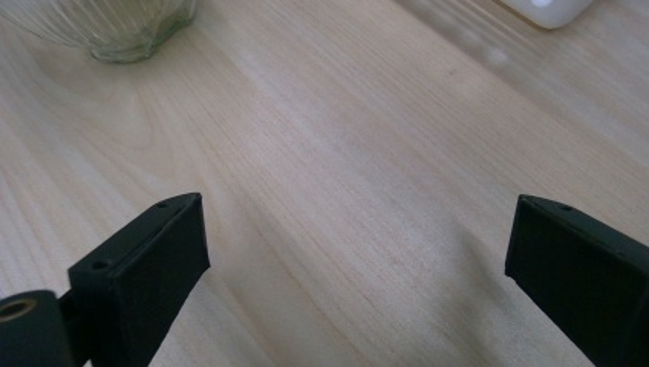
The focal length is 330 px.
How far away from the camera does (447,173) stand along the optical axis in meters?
0.120

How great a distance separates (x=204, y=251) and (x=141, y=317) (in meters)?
0.034

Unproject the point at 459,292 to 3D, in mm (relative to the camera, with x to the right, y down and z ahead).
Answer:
(43, 35, 105)

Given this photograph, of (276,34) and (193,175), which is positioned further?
(276,34)

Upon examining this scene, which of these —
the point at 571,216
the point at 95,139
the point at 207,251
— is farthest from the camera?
the point at 95,139

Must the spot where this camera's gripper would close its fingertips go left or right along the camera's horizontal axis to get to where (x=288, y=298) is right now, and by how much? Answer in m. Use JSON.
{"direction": "left", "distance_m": 0.020}

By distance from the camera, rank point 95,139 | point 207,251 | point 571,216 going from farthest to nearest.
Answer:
point 95,139, point 207,251, point 571,216

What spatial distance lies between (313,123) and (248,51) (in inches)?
1.78

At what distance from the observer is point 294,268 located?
0.108 meters

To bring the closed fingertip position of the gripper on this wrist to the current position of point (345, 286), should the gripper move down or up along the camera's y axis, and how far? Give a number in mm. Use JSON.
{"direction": "down", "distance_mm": 26}

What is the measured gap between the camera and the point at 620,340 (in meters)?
0.060

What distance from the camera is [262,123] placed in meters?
0.128

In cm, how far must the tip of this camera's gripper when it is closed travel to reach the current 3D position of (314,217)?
1.3

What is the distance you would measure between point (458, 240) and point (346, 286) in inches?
1.60

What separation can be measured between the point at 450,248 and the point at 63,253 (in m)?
0.129

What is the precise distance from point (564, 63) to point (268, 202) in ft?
0.439

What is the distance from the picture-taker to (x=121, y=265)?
0.057m

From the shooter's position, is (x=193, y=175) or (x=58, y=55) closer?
(x=193, y=175)

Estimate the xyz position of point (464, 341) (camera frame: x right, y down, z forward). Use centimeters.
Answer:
(4.3, 4.8, 10.0)

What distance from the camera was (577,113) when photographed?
0.423 ft

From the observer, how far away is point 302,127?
127 mm

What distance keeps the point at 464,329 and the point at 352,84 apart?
3.78 inches

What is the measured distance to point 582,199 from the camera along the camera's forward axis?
11.6cm

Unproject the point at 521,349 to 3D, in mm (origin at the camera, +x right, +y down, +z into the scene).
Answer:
(59, 50, 99)

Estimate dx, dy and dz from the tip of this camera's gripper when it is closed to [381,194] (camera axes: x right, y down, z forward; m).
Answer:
(0.012, -0.002, 0.005)

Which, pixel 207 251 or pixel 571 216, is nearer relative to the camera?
pixel 571 216

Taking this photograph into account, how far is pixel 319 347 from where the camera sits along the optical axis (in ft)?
0.326
